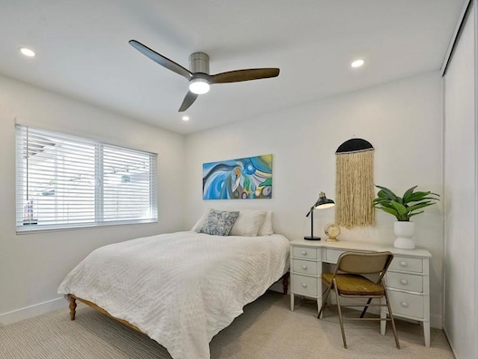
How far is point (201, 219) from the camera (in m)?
3.770
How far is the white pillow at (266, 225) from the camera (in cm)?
341.6
